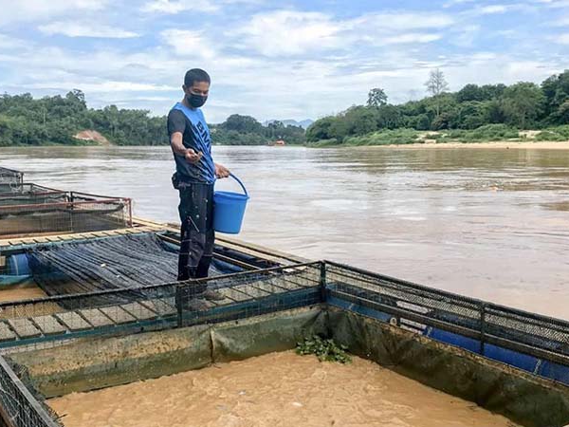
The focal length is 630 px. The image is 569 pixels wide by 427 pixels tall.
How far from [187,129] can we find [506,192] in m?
15.9

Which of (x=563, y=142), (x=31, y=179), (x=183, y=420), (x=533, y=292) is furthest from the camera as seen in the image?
(x=563, y=142)

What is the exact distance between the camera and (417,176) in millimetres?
26876

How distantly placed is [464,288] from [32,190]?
767cm

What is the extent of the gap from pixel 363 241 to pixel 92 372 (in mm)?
7187

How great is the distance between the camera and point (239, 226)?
15.8 ft

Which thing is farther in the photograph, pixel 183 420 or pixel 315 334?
pixel 315 334

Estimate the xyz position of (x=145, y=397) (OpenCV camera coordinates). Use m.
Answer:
(-0.87, 1.15, 3.95)

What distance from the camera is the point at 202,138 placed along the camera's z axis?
4.57m

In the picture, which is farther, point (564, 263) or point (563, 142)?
point (563, 142)

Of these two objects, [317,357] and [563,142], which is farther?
[563,142]

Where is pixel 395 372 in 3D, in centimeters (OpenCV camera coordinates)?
(77, 110, 437)

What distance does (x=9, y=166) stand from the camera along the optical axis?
38.2m

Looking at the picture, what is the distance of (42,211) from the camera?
849 cm

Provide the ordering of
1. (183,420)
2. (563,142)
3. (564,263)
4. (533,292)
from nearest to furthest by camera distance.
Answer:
(183,420) < (533,292) < (564,263) < (563,142)

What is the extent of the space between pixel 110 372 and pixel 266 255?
2501 millimetres

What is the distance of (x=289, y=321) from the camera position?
4.84 m

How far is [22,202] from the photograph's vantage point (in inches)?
381

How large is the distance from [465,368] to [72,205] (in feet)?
19.8

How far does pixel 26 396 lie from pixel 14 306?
1.88m

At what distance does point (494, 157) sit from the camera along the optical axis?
4285 cm

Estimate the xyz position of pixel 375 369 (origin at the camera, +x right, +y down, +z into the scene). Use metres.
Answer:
(0.64, 1.10, 4.45)

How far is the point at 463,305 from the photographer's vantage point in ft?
13.6
